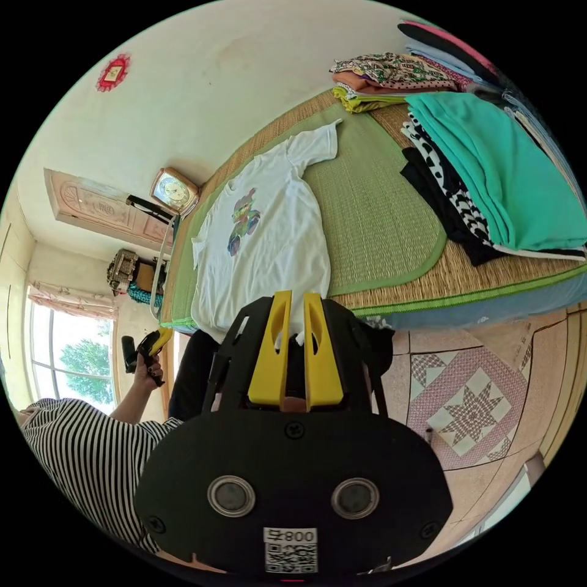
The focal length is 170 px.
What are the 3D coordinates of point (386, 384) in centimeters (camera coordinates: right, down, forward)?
(40.1, 39.0, 64.3)

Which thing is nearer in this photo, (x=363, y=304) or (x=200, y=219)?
(x=363, y=304)

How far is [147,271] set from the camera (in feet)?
6.616

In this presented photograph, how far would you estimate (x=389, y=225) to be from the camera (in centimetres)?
23.8

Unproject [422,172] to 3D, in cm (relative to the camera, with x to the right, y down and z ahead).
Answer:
(21.2, -20.8, 19.3)

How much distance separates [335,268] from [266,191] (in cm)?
36.8

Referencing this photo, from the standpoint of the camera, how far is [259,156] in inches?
21.85

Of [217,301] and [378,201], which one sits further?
[217,301]

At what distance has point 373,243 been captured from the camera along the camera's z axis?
9.80 inches

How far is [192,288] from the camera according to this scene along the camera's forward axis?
692mm

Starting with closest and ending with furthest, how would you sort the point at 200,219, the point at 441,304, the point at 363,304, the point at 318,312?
the point at 318,312 < the point at 441,304 < the point at 363,304 < the point at 200,219

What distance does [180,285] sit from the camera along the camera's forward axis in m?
0.826

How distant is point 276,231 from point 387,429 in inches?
16.40

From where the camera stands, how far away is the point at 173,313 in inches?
32.30

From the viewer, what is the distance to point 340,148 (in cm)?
33.2

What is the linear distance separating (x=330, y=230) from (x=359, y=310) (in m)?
0.163

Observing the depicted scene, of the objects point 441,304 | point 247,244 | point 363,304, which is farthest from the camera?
point 247,244

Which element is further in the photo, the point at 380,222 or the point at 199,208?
the point at 199,208

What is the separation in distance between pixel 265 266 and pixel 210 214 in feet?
1.917

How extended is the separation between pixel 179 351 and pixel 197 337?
227.5cm

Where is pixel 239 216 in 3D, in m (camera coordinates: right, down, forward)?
(-0.196, -0.274, 0.532)

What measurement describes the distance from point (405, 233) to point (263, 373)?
0.269 metres

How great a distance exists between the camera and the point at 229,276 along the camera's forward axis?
1.594ft
